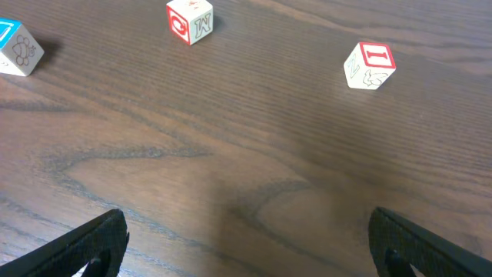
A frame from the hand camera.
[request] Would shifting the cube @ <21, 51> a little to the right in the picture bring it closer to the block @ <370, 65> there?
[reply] Yes.
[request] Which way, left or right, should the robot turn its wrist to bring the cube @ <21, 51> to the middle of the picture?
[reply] Left.
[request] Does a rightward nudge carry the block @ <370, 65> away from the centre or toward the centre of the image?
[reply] Away from the centre.
